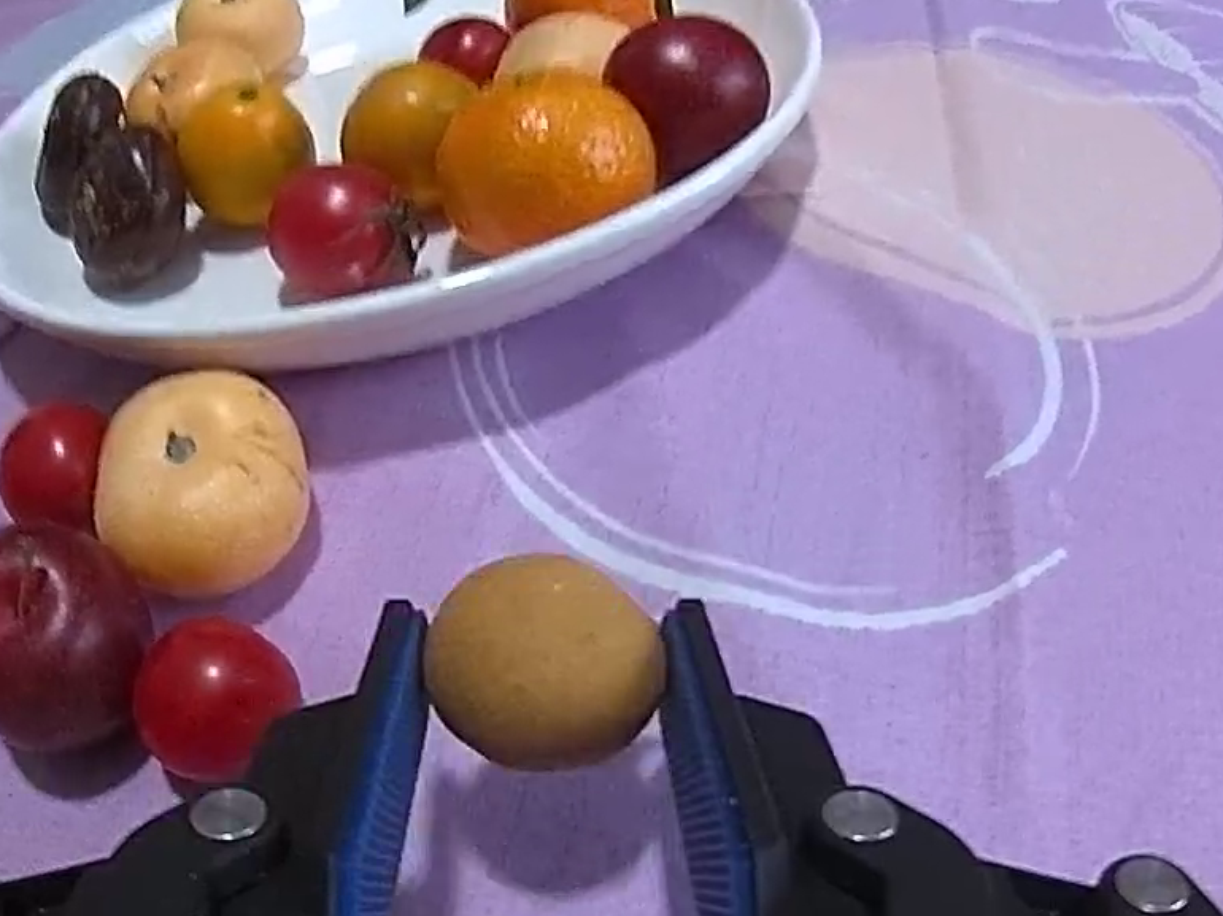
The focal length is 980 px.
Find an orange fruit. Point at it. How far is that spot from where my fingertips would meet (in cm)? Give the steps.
Where the fingertips would meet: at (546, 659), depth ~ 12.9 cm
Orange fruit: at (540, 159), depth ~ 20.0 cm
Ahead = object depth - fingertip depth = 20.0 - 12.9 = 7.1 cm
Right of the fingertips ~ -0.1 cm
Down from the fingertips ~ -8.5 cm
Total distance = sqrt(ahead**2 + right**2 + down**2) = sqrt(7.1**2 + (-0.1)**2 + (-8.5)**2) = 11.1 cm
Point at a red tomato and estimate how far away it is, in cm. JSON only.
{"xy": [215, 681], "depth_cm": 14.1}
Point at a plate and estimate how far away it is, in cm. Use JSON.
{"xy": [408, 316], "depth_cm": 18.1}
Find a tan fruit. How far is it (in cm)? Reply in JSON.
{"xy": [205, 459], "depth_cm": 16.8}
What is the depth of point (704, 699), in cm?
9.6
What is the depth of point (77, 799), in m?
0.150
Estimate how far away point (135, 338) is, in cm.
18.4
